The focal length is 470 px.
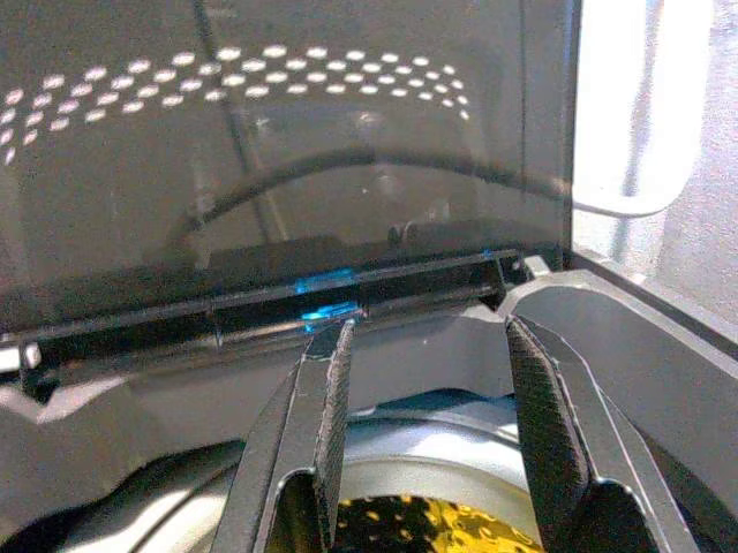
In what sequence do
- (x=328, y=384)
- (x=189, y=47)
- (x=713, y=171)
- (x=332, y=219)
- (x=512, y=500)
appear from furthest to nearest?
1. (x=713, y=171)
2. (x=512, y=500)
3. (x=332, y=219)
4. (x=189, y=47)
5. (x=328, y=384)

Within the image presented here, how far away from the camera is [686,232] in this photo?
2.067 feet

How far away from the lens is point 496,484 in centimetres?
38.0

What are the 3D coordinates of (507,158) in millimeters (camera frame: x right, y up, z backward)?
(91, 79, -318)

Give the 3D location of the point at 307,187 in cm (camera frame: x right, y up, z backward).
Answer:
(-4.0, 5.4, -29.1)

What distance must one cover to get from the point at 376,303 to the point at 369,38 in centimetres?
16.4

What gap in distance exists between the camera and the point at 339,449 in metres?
0.085

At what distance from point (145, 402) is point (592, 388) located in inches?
11.02

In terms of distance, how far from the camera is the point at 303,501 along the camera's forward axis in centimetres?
6.9

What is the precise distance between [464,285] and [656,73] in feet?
1.191

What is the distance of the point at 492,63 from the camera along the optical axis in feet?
0.956

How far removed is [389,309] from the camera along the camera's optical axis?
1.056ft

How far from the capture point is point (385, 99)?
286mm

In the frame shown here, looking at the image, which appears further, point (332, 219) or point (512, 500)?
point (512, 500)

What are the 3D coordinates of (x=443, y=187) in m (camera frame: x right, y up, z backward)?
(0.047, 0.059, -0.314)

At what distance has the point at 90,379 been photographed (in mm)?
275

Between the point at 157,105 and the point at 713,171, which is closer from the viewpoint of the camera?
the point at 157,105

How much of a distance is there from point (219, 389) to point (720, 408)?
0.926 ft

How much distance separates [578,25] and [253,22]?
0.198m

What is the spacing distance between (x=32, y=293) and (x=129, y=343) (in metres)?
0.058

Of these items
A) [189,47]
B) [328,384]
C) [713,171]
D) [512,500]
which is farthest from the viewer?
[713,171]

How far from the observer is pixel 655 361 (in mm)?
271

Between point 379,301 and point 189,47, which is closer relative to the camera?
point 189,47
